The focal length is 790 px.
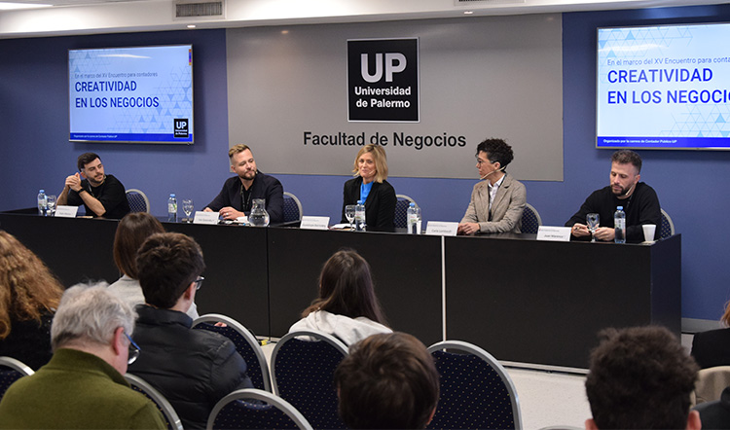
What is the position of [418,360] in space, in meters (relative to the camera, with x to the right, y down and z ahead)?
(0.10, 0.29, 1.56)

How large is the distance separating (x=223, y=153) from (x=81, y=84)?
1.79 meters

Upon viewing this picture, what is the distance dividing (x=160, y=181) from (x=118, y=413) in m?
6.30

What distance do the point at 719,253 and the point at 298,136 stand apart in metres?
3.62

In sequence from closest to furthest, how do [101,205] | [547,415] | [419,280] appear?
[547,415]
[419,280]
[101,205]

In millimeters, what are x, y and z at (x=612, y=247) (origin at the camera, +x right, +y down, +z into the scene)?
(1397, 184, 4461)

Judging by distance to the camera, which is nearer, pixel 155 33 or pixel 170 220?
pixel 170 220

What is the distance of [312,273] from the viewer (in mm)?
5273

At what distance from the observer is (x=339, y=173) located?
702cm

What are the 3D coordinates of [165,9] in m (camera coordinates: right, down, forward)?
(-1.73, -1.79, 6.89)

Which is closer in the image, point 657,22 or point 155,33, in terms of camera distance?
point 657,22

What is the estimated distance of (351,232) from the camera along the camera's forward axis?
16.8 feet

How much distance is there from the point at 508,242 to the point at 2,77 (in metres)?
6.35

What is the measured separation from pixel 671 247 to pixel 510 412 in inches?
106

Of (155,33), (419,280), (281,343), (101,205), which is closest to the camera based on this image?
(281,343)

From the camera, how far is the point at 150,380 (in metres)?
2.33

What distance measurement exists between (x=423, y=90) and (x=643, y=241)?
2664 mm

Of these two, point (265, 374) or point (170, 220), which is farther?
point (170, 220)

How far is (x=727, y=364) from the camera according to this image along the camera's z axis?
268 centimetres

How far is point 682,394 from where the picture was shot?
1383mm

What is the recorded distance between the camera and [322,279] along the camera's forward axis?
9.75 ft

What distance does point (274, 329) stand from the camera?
17.8 feet

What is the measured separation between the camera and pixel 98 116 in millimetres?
7965
